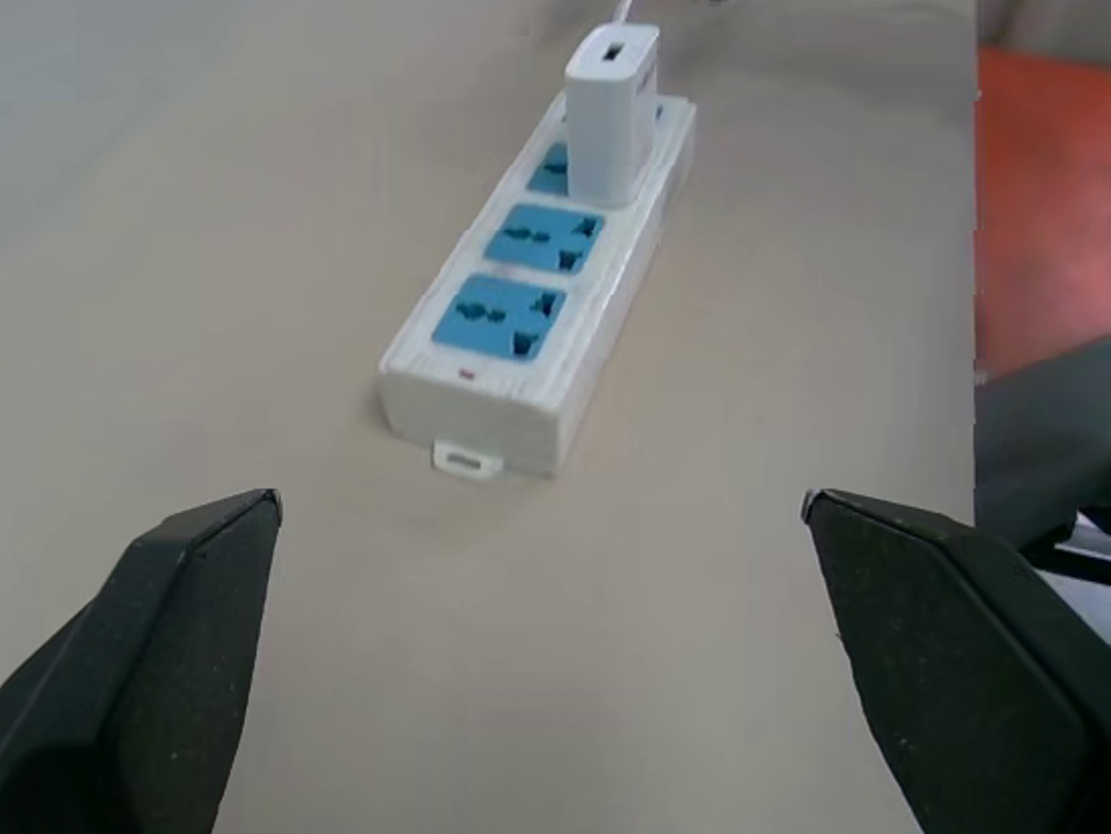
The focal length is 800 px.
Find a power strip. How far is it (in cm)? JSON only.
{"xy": [489, 374], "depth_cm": 22.3}
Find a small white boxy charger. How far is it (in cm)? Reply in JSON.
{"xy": [611, 77], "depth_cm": 23.5}
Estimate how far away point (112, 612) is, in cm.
6.7
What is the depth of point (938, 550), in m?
0.076
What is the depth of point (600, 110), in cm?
24.3
